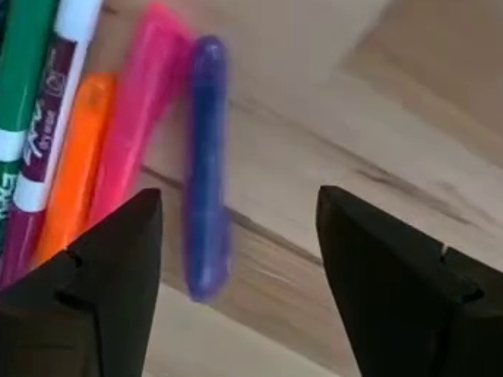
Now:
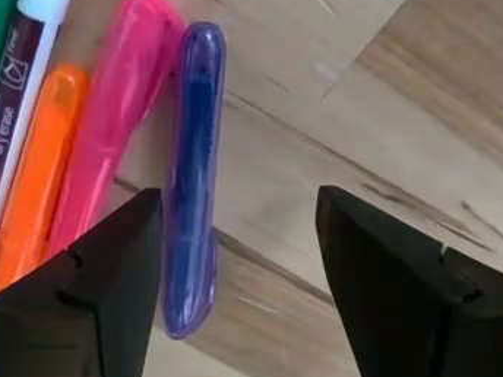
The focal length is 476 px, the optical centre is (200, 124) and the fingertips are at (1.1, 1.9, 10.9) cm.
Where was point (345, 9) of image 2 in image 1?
[330, 19]
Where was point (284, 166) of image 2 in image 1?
[285, 153]
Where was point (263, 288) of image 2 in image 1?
[274, 259]
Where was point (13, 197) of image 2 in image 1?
[57, 184]
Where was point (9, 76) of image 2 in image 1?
[50, 86]
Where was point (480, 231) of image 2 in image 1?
[461, 208]
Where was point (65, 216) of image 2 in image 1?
[99, 200]
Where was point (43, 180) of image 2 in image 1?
[81, 169]
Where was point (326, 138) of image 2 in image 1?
[321, 129]
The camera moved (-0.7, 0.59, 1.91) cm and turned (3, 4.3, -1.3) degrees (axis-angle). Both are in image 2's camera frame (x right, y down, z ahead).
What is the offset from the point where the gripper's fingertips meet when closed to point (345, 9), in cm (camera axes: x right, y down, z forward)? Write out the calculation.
Match in image 1: (330, 19)
Lens distortion: small
With the camera's turn undone = (330, 19) rotated by (-3, -4.3, 1.3) degrees = (293, 49)
Parallax in x = 293 - 345 = -52 px
Pixels from centre = 293 - 200 = 93 px
Depth = (focal length * move right - pixels from centre * move ahead) / parallax = (476 * (-0.7) - 93 * 1.91) / (-52) = (-333.2 - 177.63) / (-52) = -510.83 / (-52) = 9.8 cm
Right of the camera = (x - centre x) * depth / focal length = (345 - 200) * 9.8 / 476 = 3.0 cm
Down from the camera = (y - centre y) * depth / focal length = (9 - 124) * 9.8 / 476 = -2.4 cm
From the fingertips = (right, down, depth) - fingertips = (3.0, -2.4, 9.8) - (1.1, 1.9, 10.9) = (1.9, -4.3, -1.1) cm
Would the fingertips close on that exact spot? no
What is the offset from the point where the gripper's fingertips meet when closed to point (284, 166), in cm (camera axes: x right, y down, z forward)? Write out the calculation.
Match in image 1: (285, 153)
Lens distortion: small
With the camera's turn undone = (285, 153) rotated by (-3, -4.3, 1.3) degrees = (248, 179)
Parallax in x = 248 - 284 = -36 px
Pixels from centre = 248 - 200 = 48 px
Depth = (focal length * move right - pixels from centre * move ahead) / parallax = (476 * (-0.7) - 48 * 1.91) / (-36) = (-333.2 - 91.68) / (-36) = -424.88 / (-36) = 11.8 cm
Right of the camera = (x - centre x) * depth / focal length = (284 - 200) * 11.8 / 476 = 2.1 cm
Down from the camera = (y - centre y) * depth / focal length = (166 - 124) * 11.8 / 476 = 1.0 cm
From the fingertips = (right, down, depth) - fingertips = (2.1, 1.0, 11.8) - (1.1, 1.9, 10.9) = (1.0, -0.9, 0.9) cm
Would the fingertips close on that exact spot? maybe
